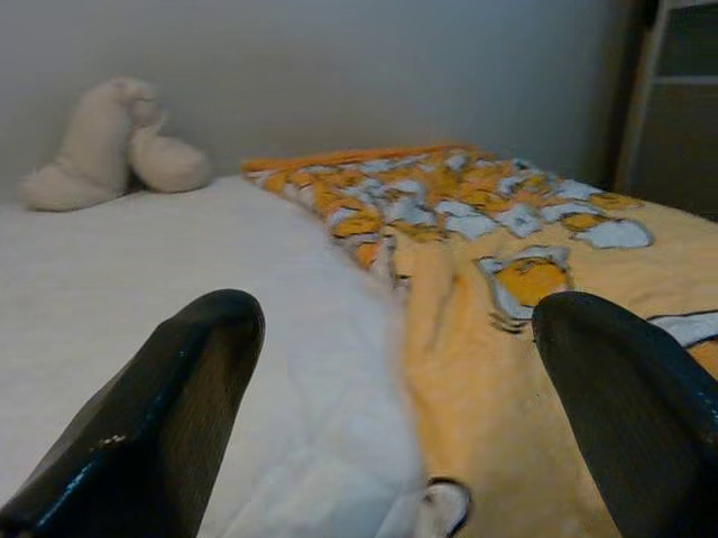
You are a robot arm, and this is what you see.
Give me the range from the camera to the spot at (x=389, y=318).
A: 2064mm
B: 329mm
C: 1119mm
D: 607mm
D
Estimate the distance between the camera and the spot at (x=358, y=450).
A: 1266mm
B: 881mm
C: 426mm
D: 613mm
C
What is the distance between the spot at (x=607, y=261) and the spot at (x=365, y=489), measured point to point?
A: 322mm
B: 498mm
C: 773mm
B
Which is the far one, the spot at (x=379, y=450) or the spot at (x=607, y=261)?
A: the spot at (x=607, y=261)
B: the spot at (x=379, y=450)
A
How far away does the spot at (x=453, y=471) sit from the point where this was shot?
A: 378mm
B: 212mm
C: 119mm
A
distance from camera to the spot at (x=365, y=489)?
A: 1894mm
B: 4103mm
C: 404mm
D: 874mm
C
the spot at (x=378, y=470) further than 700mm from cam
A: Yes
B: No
B
